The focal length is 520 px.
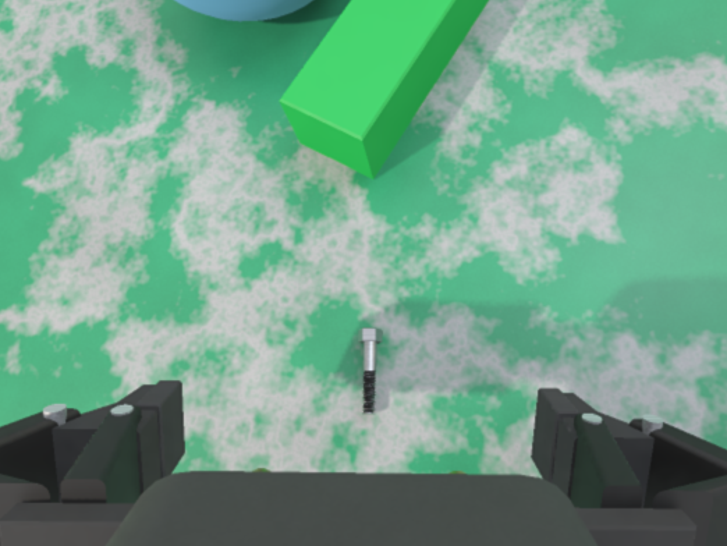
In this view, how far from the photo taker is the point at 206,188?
22.7 centimetres

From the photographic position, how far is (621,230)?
194 millimetres

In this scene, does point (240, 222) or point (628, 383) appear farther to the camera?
point (240, 222)

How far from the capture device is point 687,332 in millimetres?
179

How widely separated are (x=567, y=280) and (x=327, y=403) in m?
0.10

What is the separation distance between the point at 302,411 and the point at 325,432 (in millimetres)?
11

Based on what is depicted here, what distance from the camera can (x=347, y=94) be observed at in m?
0.19

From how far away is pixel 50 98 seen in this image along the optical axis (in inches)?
10.06

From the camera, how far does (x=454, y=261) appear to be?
20.1 cm

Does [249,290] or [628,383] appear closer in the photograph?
[628,383]

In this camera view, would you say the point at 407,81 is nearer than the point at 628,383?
No

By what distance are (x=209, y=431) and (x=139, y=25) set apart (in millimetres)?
196

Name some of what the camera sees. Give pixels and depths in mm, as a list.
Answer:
- bolt (369, 365): 187 mm
- block (387, 52): 197 mm

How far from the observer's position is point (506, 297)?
0.634ft

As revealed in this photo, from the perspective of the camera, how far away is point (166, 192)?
0.23 metres

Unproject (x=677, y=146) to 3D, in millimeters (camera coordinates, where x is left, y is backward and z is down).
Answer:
(-123, -201, -50)

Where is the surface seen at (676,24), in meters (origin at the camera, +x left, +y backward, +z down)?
(-0.133, -0.217, -0.105)
